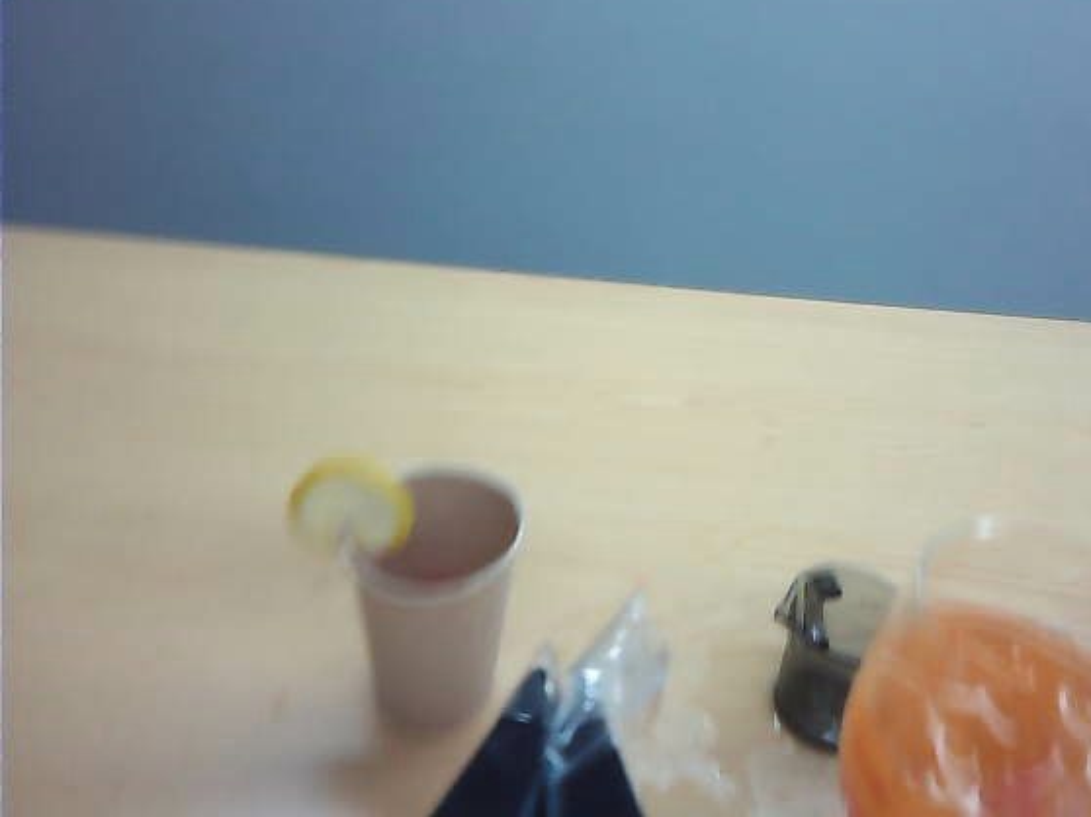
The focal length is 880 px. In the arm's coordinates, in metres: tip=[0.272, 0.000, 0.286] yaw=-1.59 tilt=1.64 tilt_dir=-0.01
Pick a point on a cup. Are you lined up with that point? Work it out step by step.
Cup: at (435, 608)
Spot straight below the gripper: below the image
Gap right in the image: about -0.060 m
Gap up in the image: about 0.194 m
Image right, in the arm's axes = (cos(yaw), sin(yaw)) = (cos(-1.59), sin(-1.59)) = (-0.019, -1.000)
Image up, in the arm's axes = (-sin(yaw), cos(yaw)) = (1.000, -0.019)
Move = gap right * image right + gap up * image up = -0.060 * (-0.019, -1.000) + 0.194 * (1.000, -0.019) = (0.195, 0.056) m
Target = tip + move = (0.272, 0.000) + (0.195, 0.056) = (0.467, 0.056) m
Distance to move = sqrt(0.195^2 + 0.056^2) = 0.203 m
Lined up (within 0.02 m)? 0.203 >= 0.02, so no
